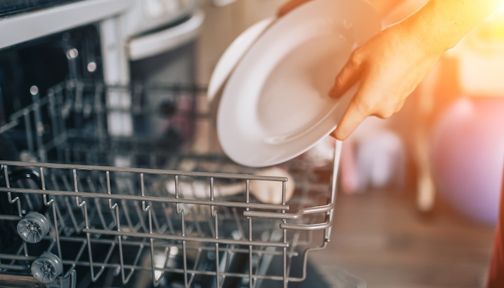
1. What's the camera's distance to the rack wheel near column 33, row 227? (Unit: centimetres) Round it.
93 centimetres.
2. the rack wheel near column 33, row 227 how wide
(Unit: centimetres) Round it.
4 centimetres.
